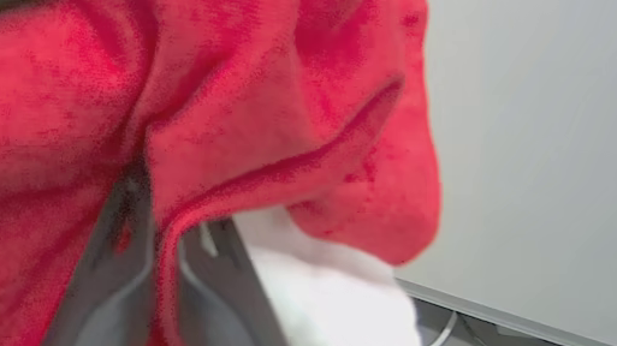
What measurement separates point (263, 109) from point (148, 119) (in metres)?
0.016

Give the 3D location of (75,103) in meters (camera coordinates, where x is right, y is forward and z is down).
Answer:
(-0.030, 0.072, -0.009)

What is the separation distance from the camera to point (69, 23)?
0.071 metres

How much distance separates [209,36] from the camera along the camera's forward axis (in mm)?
71

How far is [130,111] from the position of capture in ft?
0.251

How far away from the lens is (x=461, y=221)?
0.647 meters

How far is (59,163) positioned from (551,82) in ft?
1.753

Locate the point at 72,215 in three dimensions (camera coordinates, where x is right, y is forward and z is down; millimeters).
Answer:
(-35, 82, 6)

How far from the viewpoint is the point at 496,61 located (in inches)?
21.84

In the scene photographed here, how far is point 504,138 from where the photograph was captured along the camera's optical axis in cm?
58.8

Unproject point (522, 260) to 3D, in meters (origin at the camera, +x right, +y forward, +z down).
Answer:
(0.206, 0.646, 0.086)

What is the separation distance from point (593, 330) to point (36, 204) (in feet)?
2.230

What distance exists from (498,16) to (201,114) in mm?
506

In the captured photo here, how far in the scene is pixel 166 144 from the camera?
76 mm

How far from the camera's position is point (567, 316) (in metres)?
0.662

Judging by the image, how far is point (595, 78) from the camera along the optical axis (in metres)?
0.536
